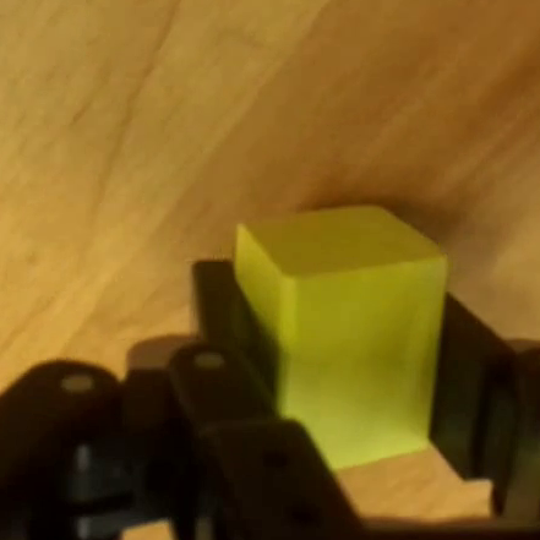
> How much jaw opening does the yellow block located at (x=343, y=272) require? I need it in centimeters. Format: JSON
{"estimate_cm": 2.7}
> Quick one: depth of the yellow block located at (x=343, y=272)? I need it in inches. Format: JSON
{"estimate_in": 5.5}
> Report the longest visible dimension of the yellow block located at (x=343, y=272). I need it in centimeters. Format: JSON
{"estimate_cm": 4.3}
